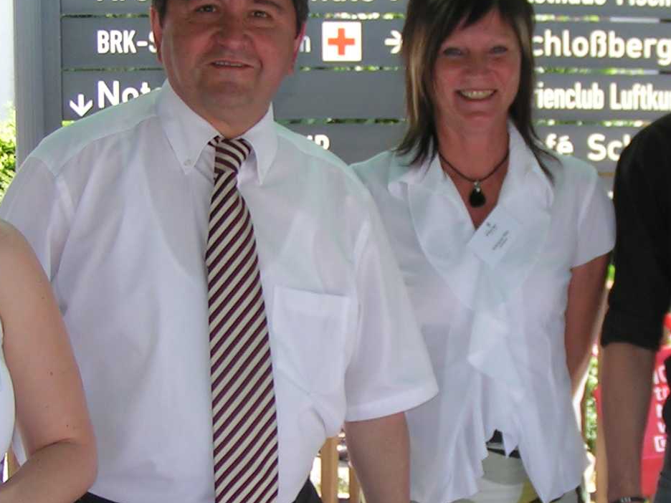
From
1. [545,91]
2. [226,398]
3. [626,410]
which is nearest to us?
[226,398]

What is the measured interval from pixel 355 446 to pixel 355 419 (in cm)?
9

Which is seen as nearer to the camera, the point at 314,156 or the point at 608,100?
the point at 314,156

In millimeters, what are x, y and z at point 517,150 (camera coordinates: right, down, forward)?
(383, -212, 2785)

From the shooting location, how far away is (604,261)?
9.20 ft

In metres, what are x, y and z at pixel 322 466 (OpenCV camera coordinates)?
(-0.04, 0.70, 4.31)

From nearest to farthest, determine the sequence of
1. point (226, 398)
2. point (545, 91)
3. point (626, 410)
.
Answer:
1. point (226, 398)
2. point (626, 410)
3. point (545, 91)

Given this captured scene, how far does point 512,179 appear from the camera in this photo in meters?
2.75

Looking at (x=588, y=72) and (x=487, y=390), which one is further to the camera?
(x=588, y=72)

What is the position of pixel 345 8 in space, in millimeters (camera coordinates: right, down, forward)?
(56, -1208, 6726)

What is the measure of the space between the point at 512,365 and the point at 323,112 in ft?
13.7

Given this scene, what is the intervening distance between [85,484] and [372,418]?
690 mm

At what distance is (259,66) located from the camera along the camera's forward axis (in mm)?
2413

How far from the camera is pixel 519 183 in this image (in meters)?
2.75

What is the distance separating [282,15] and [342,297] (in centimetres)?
52

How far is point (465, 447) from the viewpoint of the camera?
2.65 metres

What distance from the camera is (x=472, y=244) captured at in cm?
268

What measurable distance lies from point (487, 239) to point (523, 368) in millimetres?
272

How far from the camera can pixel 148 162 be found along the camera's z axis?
238cm

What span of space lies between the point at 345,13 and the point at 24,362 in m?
4.96

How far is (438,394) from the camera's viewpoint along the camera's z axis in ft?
8.71

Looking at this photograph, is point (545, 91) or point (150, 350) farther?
point (545, 91)

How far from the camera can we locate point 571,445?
8.95 ft
